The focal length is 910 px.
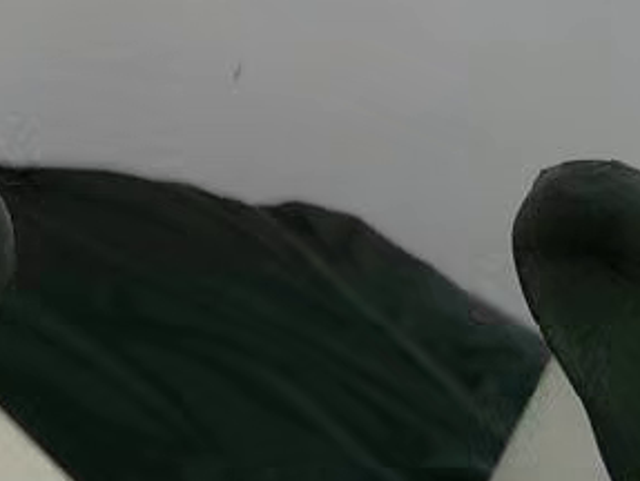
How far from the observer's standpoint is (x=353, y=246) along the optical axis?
78.1 cm

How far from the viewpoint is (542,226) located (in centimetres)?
10.0

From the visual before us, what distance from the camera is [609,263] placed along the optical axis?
0.292 feet

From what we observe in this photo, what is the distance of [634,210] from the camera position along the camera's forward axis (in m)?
0.090

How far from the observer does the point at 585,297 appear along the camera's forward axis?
9.1 cm
